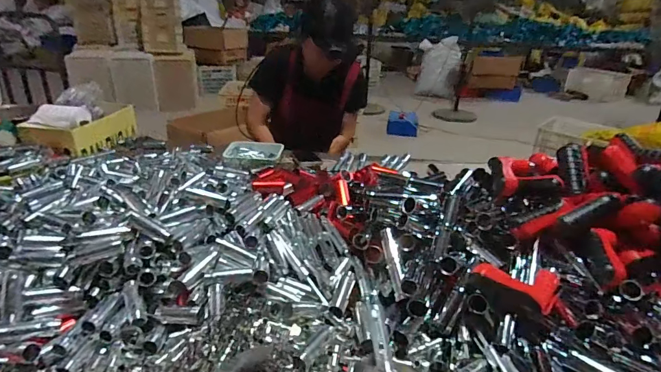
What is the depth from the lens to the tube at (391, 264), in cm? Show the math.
Opposite edges: (386, 228), (400, 299)
True span across the line of sight: about 11.8 cm
Span in pixels = sqrt((400 - 386)^2 + (299 - 228)^2) = 72 px
Focal length: about 390 px
Depth = focal length * true span / span in pixels = 390 * 11.8 / 72 = 63.9 cm
